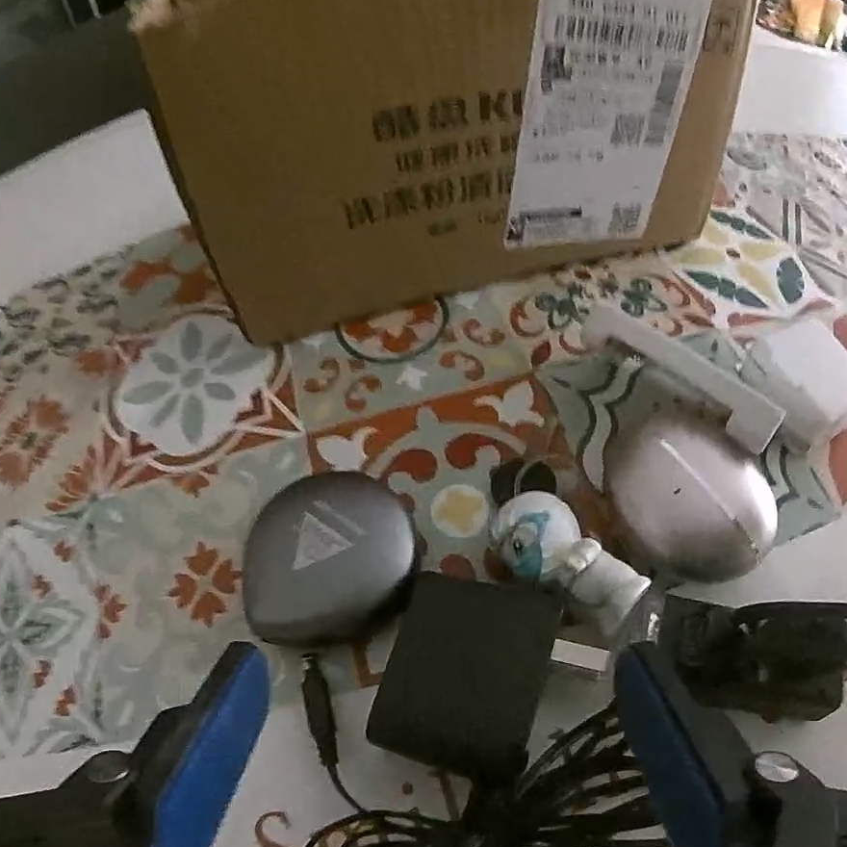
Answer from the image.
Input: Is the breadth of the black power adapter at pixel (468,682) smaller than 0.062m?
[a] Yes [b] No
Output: a
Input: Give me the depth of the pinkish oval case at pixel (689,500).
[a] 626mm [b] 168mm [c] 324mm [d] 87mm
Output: b
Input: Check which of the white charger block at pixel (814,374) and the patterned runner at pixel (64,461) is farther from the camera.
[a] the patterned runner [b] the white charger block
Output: a
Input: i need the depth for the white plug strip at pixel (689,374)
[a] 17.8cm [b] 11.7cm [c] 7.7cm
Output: a
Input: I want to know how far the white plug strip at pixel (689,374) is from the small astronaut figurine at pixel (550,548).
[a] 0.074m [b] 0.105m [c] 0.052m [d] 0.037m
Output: a
